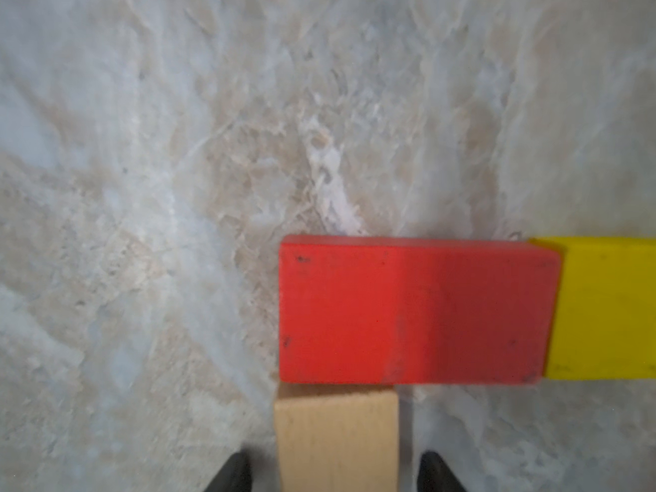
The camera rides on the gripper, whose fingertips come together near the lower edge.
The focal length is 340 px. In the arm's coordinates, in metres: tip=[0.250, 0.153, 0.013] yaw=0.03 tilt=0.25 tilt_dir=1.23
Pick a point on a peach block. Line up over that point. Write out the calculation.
Peach block: pixel (335, 447)
Spot straight below the gripper: (340, 471)
Error right in the picture: about -0.002 m
Error up in the picture: about 0.017 m
Picture right, in the arm's axes = (cos(yaw), sin(yaw)) = (cos(0.03), sin(0.03)) = (1.000, 0.030)
Picture up, in the arm's axes = (-sin(yaw), cos(yaw)) = (-0.030, 1.000)
Move = error right * picture right + error up * picture up = -0.002 * (1.000, 0.030) + 0.017 * (-0.030, 1.000) = (-0.003, 0.017) m
Goal = tip + move = (0.250, 0.153) + (-0.003, 0.017) = (0.247, 0.170) m
Distance to move = sqrt((-0.003)^2 + 0.017^2) = 0.017 m
Lined up to begin with (within 0.02 m)? 0.017 < 0.02, so yes
